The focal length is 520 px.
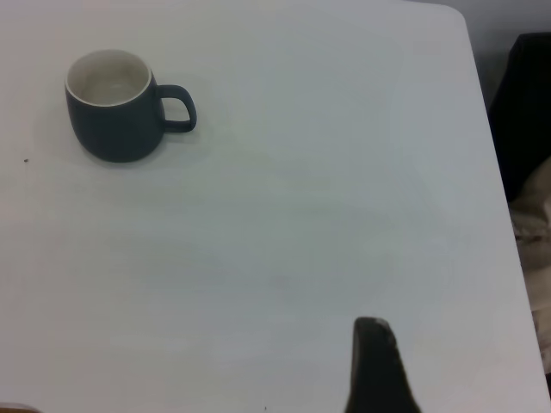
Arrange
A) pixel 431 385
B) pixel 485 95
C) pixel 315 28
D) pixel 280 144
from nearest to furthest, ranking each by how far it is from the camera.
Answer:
pixel 431 385 → pixel 280 144 → pixel 315 28 → pixel 485 95

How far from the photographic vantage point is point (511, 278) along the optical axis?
51.8 cm

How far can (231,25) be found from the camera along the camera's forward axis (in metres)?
0.652

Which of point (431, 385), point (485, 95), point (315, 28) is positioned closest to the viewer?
point (431, 385)

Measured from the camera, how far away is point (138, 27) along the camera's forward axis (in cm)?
63.4

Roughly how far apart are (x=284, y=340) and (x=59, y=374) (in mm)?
190

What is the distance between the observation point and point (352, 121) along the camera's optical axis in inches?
23.47

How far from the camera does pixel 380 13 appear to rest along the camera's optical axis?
68.8 cm

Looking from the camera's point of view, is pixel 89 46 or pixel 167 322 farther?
pixel 89 46

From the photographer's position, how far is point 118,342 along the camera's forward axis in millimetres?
454

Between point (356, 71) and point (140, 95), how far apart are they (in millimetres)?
275

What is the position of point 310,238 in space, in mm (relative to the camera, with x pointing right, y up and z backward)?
(39, -28, -519)

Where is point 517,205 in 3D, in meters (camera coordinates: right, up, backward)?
(0.369, 0.009, -0.791)

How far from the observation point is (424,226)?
537 mm

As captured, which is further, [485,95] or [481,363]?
[485,95]

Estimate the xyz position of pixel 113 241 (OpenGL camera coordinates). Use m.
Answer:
(-0.150, -0.029, -0.500)

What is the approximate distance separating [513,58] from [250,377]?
0.563 meters

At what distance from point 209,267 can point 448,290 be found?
0.752 feet

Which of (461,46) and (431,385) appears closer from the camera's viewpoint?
(431,385)

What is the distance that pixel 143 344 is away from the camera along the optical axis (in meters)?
0.455

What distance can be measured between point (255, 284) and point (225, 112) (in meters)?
0.207

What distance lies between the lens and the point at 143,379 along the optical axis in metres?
0.441

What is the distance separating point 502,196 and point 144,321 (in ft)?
1.273
